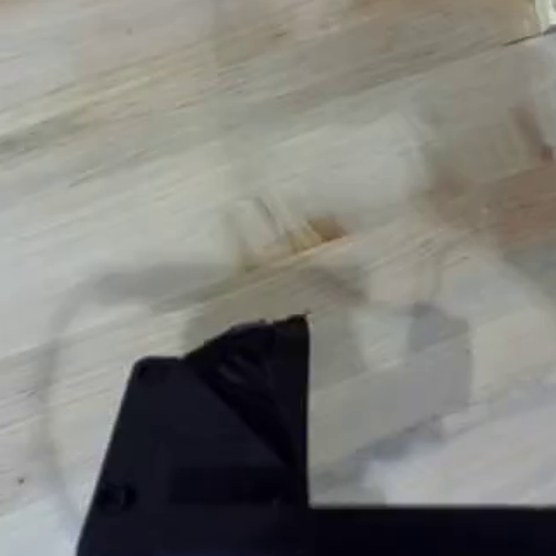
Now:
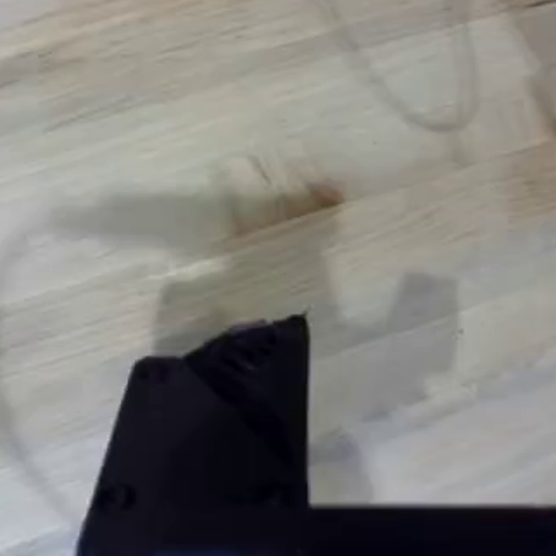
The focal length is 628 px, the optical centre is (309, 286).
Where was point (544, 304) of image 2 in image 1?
[549, 321]
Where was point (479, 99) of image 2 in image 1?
[468, 131]
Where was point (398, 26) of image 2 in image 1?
[386, 71]
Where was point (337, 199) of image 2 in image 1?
[339, 232]
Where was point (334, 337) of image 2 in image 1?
[343, 362]
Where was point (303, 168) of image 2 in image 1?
[305, 206]
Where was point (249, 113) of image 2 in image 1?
[253, 158]
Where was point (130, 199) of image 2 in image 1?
[147, 243]
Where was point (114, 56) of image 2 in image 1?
[129, 116]
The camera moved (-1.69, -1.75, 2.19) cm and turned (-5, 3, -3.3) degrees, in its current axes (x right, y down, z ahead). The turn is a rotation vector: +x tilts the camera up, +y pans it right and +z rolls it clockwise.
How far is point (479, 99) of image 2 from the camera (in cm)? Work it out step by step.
In image 1: (468, 131)
Lens distortion: small
With the camera's turn undone = (468, 131) rotated by (5, -3, 3.3) degrees = (447, 82)
Disparity in x = 447 - 479 = -32 px
Pixels from centre = 447 - 309 = 138 px
Depth = (focal length × move right - pixels from centre × move ahead) / disparity = (628 × (-1.69) - 138 × 2.19) / (-32) = (-1061.32 - 302.22) / (-32) = -1363.54 / (-32) = 42.6 cm
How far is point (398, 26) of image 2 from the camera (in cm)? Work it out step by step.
In image 1: (386, 71)
Lens distortion: small
With the camera's turn undone = (386, 71) rotated by (5, -3, 3.3) degrees = (369, 13)
Disparity in x = 369 - 398 = -29 px
Pixels from centre = 369 - 309 = 60 px
Depth = (focal length × move right - pixels from centre × move ahead) / disparity = (628 × (-1.69) - 60 × 2.19) / (-29) = (-1061.32 - 131.4) / (-29) = -1192.72 / (-29) = 41.1 cm
